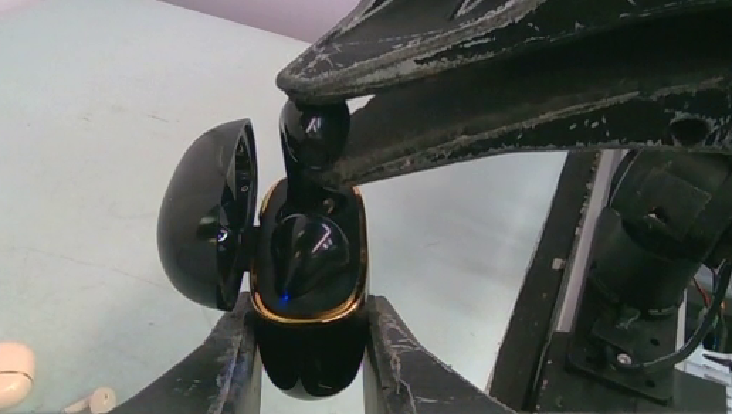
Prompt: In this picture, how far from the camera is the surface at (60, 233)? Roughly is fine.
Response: 0.47 meters

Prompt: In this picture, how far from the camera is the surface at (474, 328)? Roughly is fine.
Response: 0.45 meters

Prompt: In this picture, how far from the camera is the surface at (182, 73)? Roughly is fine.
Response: 0.69 meters

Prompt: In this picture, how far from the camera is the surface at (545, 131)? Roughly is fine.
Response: 0.13 meters

